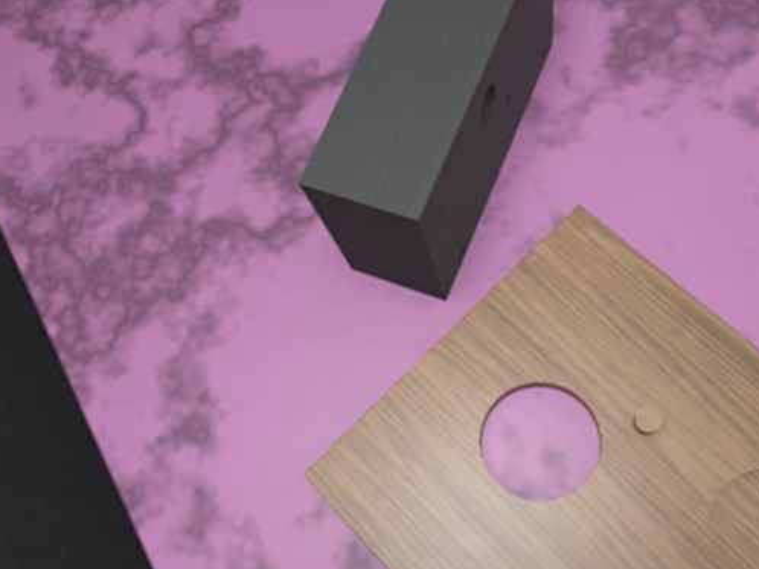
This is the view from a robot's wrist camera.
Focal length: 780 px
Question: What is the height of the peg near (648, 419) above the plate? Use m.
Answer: Approximately 0.009m.

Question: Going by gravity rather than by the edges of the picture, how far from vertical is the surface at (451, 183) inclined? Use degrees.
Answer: Approximately 0°.

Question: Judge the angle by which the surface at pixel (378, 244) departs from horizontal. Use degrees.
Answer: Approximately 90°.

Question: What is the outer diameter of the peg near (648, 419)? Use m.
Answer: Approximately 0.011m.

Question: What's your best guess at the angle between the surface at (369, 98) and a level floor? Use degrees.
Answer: Approximately 0°.

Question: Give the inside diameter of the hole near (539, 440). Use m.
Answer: Approximately 0.052m.

